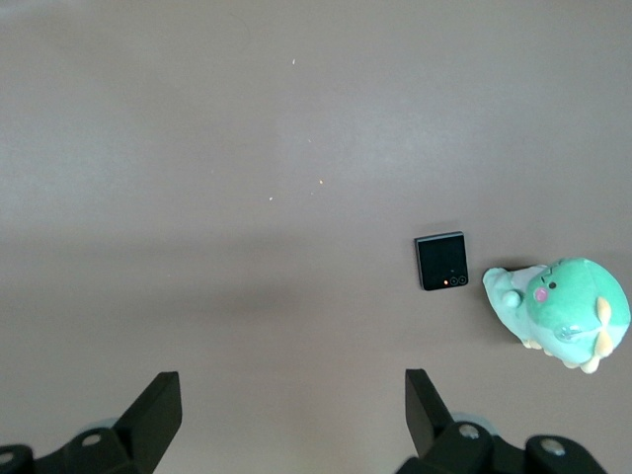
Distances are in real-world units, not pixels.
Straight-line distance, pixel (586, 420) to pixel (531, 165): 423 mm.
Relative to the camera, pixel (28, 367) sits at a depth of 641 mm.
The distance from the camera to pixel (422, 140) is 564 mm.
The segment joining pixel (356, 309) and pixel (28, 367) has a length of 564 mm.
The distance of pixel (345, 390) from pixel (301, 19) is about 574 mm.
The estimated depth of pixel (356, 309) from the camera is 604 mm.
